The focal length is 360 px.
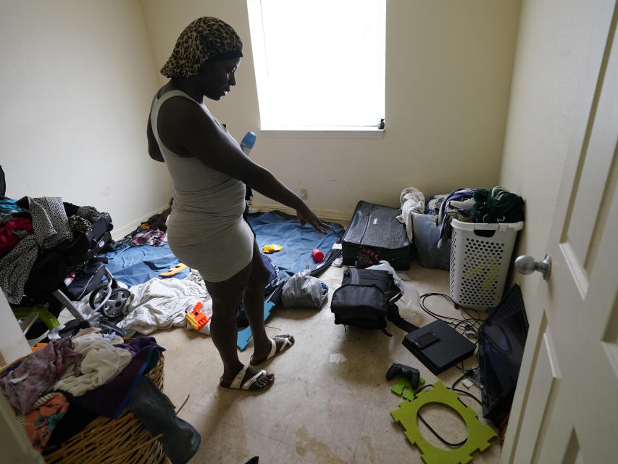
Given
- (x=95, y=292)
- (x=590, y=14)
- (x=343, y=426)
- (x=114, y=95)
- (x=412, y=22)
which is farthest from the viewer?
(x=114, y=95)

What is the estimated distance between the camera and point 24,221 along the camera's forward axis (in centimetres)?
167

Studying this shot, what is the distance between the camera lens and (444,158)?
113 inches

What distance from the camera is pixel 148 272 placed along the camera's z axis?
2650mm

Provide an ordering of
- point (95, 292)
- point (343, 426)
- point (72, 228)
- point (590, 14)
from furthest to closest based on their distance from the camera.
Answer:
1. point (95, 292)
2. point (72, 228)
3. point (343, 426)
4. point (590, 14)

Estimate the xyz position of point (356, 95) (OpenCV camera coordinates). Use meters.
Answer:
(0.39, -1.14, 3.03)

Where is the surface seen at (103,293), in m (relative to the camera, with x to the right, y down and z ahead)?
(-1.23, 0.37, 2.14)

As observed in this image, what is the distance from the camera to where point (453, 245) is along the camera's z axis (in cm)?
208

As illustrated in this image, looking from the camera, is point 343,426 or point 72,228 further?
point 72,228

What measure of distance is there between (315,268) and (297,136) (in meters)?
1.27

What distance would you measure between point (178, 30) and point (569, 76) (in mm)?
3149

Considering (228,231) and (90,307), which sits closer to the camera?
(228,231)

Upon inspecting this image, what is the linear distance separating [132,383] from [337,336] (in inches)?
46.7

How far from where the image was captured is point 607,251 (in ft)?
1.77

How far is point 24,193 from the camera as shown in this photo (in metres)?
2.48

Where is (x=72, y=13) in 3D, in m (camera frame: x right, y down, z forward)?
(-1.78, -1.64, 2.69)

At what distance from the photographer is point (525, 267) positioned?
0.80 m

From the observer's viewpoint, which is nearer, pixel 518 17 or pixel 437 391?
pixel 437 391

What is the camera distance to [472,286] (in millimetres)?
2042

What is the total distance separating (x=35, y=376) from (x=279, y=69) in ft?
9.51

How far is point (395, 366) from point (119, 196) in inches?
110

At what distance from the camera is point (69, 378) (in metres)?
0.94

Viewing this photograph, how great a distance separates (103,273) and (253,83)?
200 cm
